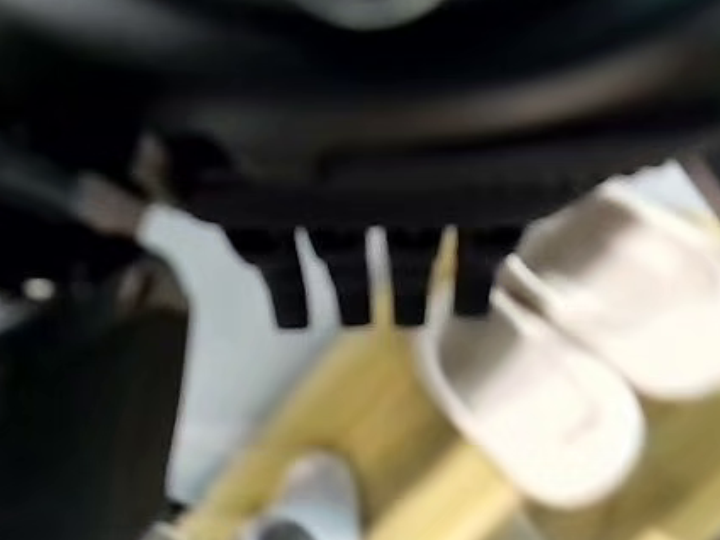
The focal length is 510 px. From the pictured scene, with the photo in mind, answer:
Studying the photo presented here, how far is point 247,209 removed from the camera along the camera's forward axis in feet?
0.25

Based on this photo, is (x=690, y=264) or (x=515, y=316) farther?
(x=515, y=316)

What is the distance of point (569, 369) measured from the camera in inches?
12.06

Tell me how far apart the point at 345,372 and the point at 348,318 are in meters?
0.41

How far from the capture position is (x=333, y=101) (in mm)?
57

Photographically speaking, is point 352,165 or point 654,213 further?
point 654,213

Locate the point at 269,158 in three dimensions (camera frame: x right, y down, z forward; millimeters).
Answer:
(-11, -13, 66)

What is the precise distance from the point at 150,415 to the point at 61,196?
0.04 m

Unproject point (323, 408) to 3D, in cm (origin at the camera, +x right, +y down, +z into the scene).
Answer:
(-4.0, 15.0, 54.3)

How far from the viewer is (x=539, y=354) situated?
332 millimetres

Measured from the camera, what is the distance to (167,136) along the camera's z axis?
64mm

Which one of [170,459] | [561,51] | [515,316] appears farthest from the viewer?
[515,316]

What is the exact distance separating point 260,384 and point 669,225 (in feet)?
1.38

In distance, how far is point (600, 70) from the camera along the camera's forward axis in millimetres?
53

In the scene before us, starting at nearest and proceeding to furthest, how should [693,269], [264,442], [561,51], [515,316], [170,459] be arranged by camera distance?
[561,51]
[170,459]
[693,269]
[515,316]
[264,442]

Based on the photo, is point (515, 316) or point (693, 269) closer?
point (693, 269)

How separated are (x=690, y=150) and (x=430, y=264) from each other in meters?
0.06

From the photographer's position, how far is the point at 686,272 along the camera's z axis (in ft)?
0.91

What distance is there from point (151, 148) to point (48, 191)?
18 millimetres

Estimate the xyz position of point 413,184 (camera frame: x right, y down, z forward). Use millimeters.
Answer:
(7, -11, 69)

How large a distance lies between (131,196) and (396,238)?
0.163 ft

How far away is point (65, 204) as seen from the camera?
74mm

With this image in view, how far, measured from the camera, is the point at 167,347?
88mm
